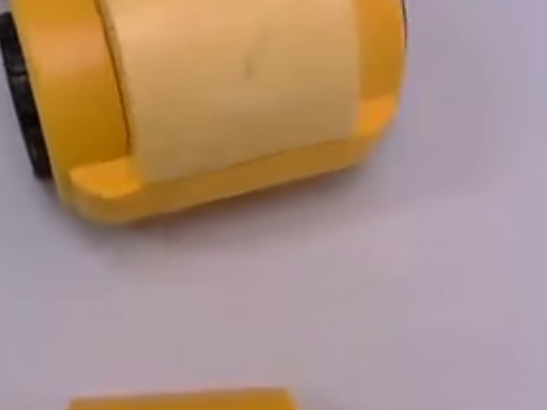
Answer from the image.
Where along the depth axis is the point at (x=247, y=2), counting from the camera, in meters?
0.103 meters
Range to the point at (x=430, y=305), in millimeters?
128 millimeters
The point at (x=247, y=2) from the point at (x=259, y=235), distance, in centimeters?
4.1 centimeters
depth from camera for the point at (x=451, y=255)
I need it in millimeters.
133 millimeters
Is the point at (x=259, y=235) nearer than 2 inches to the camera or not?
nope
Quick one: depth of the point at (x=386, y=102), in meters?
0.119 meters
